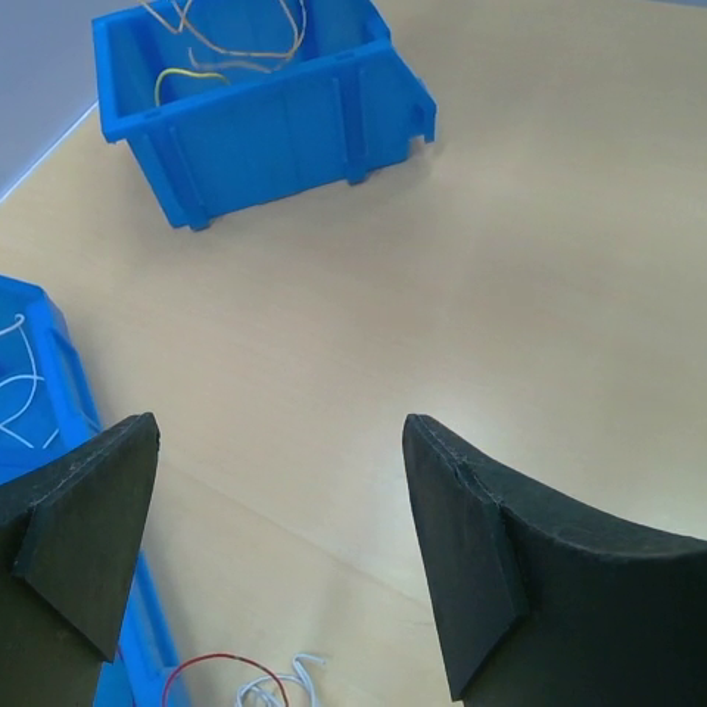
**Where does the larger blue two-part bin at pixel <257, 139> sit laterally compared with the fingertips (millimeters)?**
Left 25 mm

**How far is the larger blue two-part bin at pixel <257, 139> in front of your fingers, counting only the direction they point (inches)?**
~11.8 in

